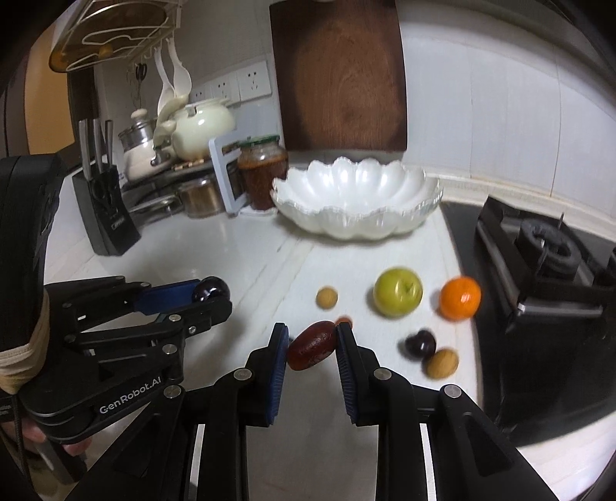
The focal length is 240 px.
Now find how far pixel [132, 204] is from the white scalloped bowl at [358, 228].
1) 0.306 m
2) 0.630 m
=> 2
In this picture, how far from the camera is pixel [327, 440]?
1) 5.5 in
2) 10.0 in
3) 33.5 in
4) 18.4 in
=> 1
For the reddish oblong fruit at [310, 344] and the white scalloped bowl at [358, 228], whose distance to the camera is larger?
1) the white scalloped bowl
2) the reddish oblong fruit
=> 1
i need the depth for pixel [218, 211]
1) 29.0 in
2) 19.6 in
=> 2
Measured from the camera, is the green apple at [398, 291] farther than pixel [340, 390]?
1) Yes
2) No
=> 1
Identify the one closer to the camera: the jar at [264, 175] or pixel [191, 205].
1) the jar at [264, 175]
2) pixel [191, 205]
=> 1
